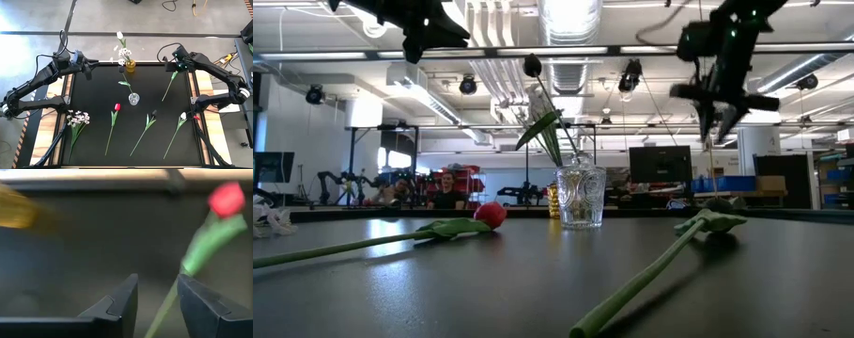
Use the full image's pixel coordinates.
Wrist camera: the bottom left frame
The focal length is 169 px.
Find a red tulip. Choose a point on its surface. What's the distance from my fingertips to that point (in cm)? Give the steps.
Where the fingertips would meet: at (161, 282), depth ~ 10.9 cm
Red tulip: at (226, 199), depth ~ 23.5 cm
Ahead = object depth - fingertip depth = 23.5 - 10.9 = 12.6 cm
Right of the fingertips ~ 10.3 cm
Down from the fingertips ~ -9.5 cm
Straight-line distance = sqrt(ahead**2 + right**2 + down**2) = sqrt(12.6**2 + 10.3**2 + (-9.5)**2) = 18.8 cm
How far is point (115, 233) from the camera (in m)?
0.282
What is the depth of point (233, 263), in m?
0.251
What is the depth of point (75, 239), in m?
0.293
